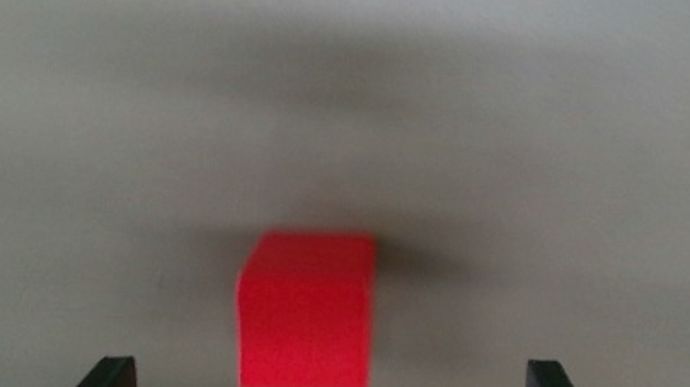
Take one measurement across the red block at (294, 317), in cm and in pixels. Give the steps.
True size ≈ 4.7 cm
Endpoints: (238, 315), (371, 320)
Size in the image = sqrt((371 - 238)^2 + (320 - 315)^2) = 133 px
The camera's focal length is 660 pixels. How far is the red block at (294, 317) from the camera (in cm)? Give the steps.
Depth = focal length * true size / size in the image = 660 * 4.7 / 133 = 23.3 cm
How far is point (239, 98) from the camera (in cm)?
27.6
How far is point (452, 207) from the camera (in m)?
0.28
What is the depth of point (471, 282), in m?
0.29
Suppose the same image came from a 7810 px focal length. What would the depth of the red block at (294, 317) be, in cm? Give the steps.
Depth = focal length * true size / size in the image = 7810 * 4.7 / 133 = 276.0 cm
